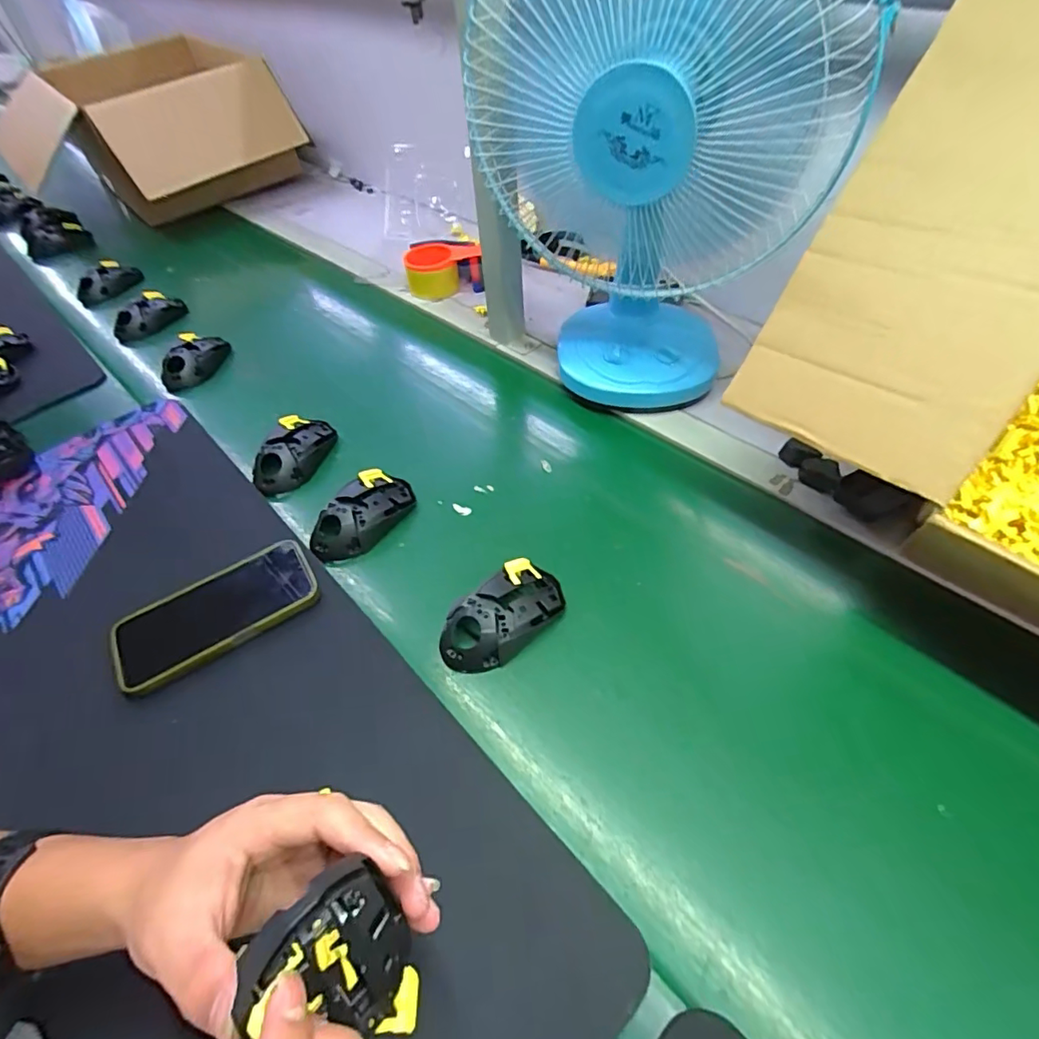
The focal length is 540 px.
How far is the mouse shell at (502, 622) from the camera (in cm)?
46.1
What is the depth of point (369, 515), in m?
0.527
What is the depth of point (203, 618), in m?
0.465
